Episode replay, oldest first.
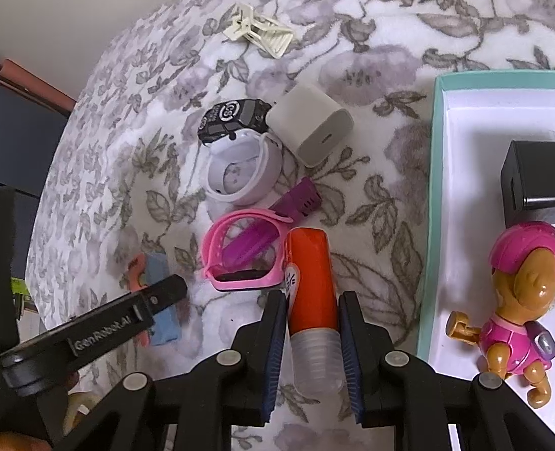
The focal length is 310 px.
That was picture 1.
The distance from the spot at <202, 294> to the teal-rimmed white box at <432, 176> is 180 millimeters.
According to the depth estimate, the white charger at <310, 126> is 177 millimeters from the camera.
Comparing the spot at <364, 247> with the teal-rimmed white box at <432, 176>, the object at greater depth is the spot at <364, 247>.
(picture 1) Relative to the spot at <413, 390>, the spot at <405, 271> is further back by 93 millimeters.
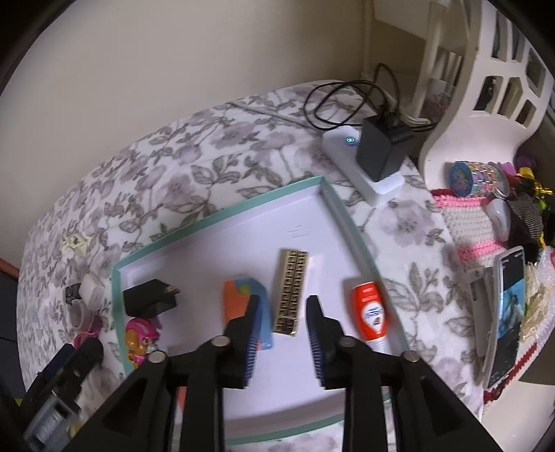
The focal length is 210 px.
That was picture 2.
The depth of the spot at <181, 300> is 219 millimeters.
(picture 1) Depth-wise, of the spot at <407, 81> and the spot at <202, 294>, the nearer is the spot at <407, 81>.
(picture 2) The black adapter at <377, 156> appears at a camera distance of 182 millimeters.
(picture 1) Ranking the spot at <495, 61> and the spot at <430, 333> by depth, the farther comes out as the spot at <495, 61>.
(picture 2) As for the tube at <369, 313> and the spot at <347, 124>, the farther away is the spot at <347, 124>.
